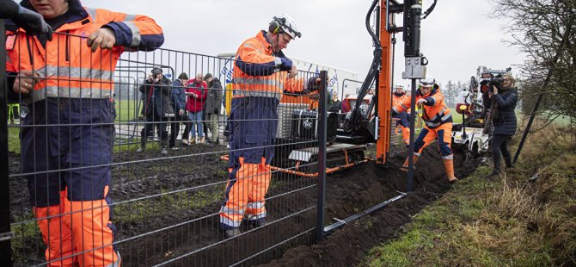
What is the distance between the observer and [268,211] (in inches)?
179

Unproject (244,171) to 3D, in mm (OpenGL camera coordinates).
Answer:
(-396, -349, -3439)

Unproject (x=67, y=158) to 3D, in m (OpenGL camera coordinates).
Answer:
(-1.18, -0.13, -2.02)

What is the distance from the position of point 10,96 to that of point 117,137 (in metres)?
1.01

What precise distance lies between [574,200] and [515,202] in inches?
23.5

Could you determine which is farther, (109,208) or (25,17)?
(109,208)

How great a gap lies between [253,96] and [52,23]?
1609 millimetres

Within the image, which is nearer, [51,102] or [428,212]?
[51,102]

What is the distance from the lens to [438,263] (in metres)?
3.29

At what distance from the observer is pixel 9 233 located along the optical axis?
162cm

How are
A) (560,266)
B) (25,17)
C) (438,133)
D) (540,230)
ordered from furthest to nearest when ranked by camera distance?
1. (438,133)
2. (540,230)
3. (560,266)
4. (25,17)

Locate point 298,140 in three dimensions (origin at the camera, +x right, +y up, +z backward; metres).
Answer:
(0.10, -0.07, -3.65)

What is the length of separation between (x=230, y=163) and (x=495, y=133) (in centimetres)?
583

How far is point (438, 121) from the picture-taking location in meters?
7.14

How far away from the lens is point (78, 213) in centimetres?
203

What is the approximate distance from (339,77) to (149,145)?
18712 millimetres

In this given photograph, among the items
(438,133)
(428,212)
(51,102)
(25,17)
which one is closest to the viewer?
(25,17)

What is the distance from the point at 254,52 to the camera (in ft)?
11.5

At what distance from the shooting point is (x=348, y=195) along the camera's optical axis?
554 cm

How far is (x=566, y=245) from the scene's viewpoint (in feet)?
9.99

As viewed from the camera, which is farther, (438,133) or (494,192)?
(438,133)

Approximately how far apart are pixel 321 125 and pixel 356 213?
202 cm

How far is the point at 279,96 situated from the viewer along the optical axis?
340cm
